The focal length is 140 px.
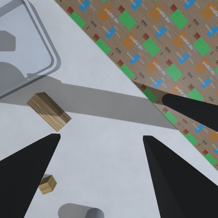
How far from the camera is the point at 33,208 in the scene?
385mm

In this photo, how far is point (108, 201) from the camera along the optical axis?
14.59 inches

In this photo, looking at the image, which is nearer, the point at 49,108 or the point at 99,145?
the point at 49,108

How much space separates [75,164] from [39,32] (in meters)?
0.309

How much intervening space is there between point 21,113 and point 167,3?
40.18 inches

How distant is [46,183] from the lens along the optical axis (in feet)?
1.098

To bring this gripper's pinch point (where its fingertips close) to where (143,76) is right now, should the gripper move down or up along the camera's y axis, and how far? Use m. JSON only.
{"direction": "up", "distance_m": 0.247}

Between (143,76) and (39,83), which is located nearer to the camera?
(39,83)

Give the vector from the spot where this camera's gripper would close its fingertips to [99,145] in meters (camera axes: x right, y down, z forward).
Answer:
(-0.018, 0.067, 0.225)

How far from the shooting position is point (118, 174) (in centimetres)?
35.3

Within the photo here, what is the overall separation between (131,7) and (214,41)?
0.571 metres

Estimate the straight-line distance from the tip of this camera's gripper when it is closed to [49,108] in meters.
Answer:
0.208

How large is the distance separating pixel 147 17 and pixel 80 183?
3.221 ft

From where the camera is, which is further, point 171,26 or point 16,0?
point 171,26

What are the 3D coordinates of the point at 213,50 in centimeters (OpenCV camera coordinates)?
(67.6, -37.8, 90.5)

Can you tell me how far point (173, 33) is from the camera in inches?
35.19

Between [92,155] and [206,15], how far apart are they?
1.079 m

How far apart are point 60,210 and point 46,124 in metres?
0.247

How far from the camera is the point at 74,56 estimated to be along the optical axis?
29.8 centimetres

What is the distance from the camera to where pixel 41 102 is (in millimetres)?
283

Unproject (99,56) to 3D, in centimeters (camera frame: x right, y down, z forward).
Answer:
(-1.9, -11.1, 29.6)

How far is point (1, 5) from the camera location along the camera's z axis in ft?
0.862

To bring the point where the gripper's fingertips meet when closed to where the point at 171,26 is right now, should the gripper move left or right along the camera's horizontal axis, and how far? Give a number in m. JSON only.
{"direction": "right", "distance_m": 0.405}

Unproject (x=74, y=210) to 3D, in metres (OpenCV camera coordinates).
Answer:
(-0.094, 0.277, 0.381)

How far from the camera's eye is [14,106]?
12.84 inches
